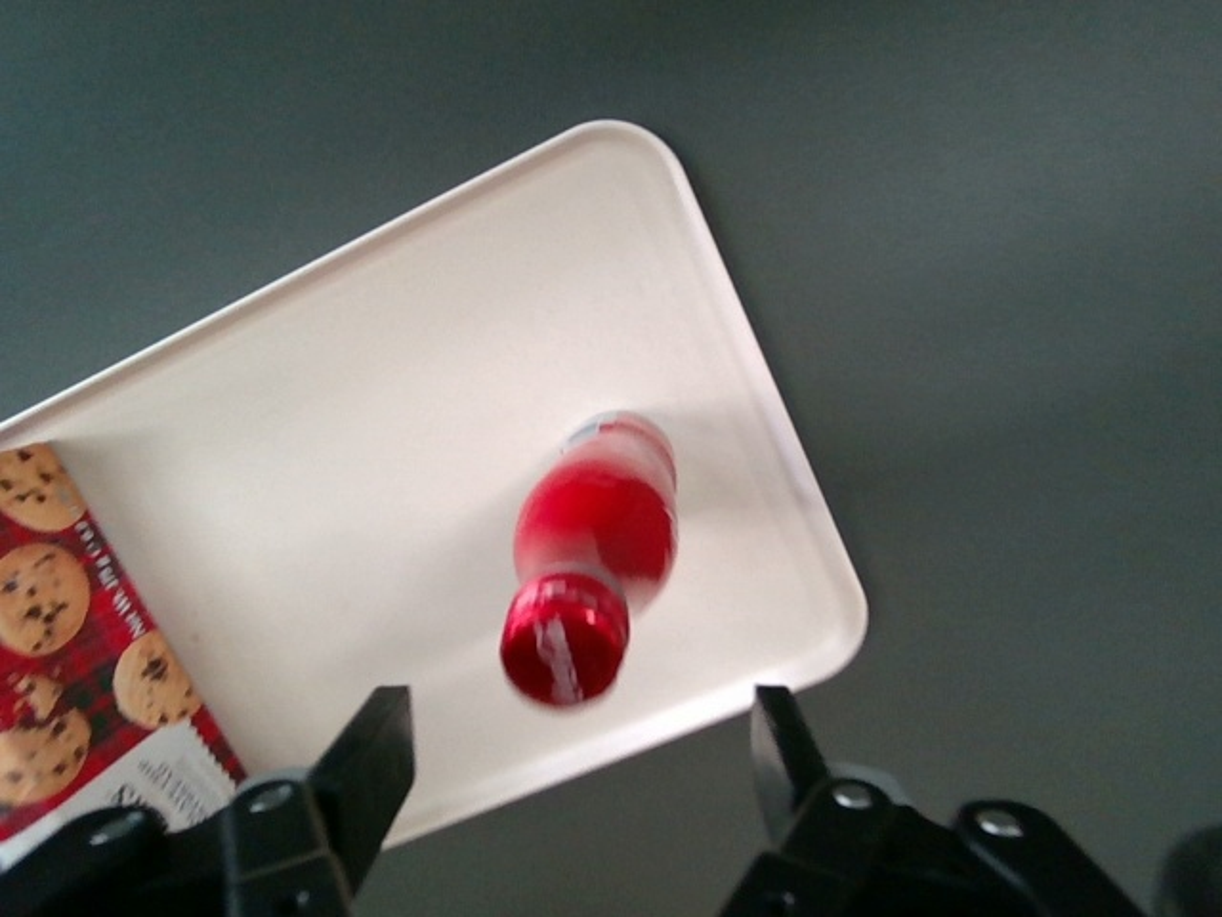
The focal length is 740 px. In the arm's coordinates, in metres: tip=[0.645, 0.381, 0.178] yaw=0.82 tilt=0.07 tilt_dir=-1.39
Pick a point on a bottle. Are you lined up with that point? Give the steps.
Bottle: at (596, 524)
Going straight down, the gripper lands at: (575, 702)
Offset right in the image ~ 0.002 m
Offset up in the image ~ 0.026 m
Image right, in the arm's axes = (cos(yaw), sin(yaw)) = (cos(0.82), sin(0.82)) = (0.682, 0.731)
Image up, in the arm's axes = (-sin(yaw), cos(yaw)) = (-0.731, 0.682)
Move = offset right * image right + offset up * image up = 0.002 * (0.682, 0.731) + 0.026 * (-0.731, 0.682) = (-0.018, 0.019) m
Goal = tip + move = (0.645, 0.381) + (-0.018, 0.019) = (0.627, 0.400) m
Length of the move = sqrt((-0.018)**2 + 0.019**2) = 0.026 m
Lined up (within 0.02 m)? 0.026 >= 0.02, so no
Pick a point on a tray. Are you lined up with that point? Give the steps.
Tray: at (308, 469)
Going straight down, the gripper lands at: (575, 702)
Offset right in the image ~ -0.139 m
Offset up in the image ~ 0.019 m
Image right, in the arm's axes = (cos(yaw), sin(yaw)) = (cos(0.82), sin(0.82)) = (0.682, 0.731)
Image up, in the arm's axes = (-sin(yaw), cos(yaw)) = (-0.731, 0.682)
Move = offset right * image right + offset up * image up = -0.139 * (0.682, 0.731) + 0.019 * (-0.731, 0.682) = (-0.109, -0.089) m
Goal = tip + move = (0.645, 0.381) + (-0.109, -0.089) = (0.536, 0.292) m
Length of the move = sqrt((-0.109)**2 + (-0.089)**2) = 0.141 m
Lined up (within 0.02 m)? 0.141 >= 0.02, so no
